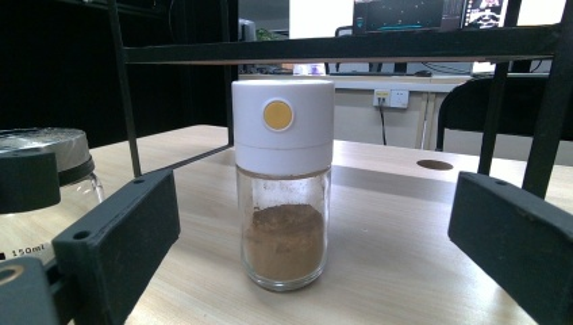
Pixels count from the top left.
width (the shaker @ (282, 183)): 5.7 centimeters
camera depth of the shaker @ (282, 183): 16.6 centimeters
